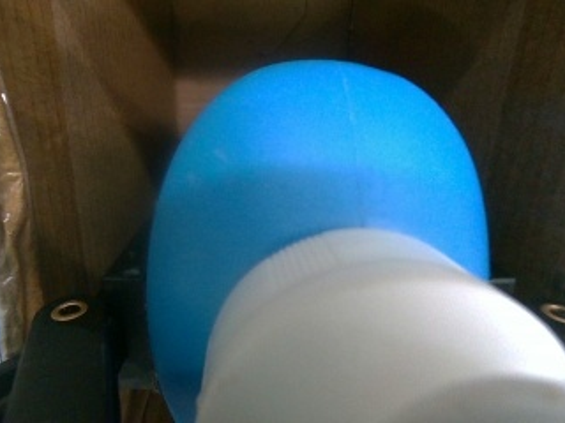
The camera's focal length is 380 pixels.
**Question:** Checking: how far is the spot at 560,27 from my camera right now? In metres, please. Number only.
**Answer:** 0.07

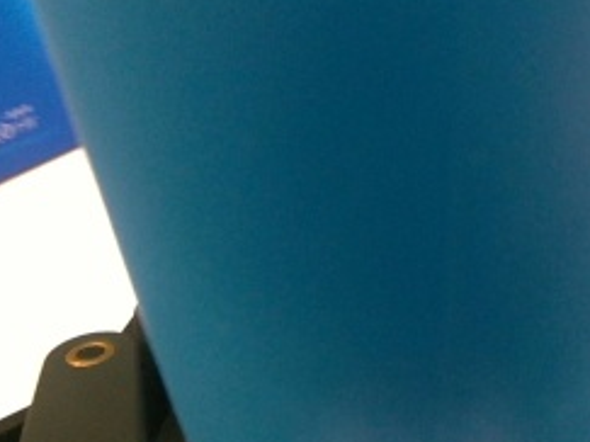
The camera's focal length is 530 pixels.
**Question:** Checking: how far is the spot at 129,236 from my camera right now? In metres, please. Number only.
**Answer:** 0.05

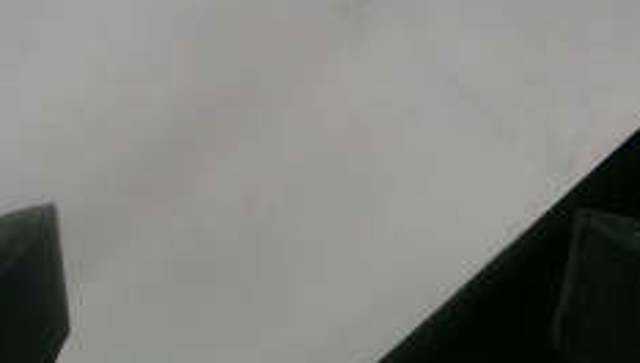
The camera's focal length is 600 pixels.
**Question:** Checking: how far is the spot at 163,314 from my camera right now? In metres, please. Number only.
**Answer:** 0.23

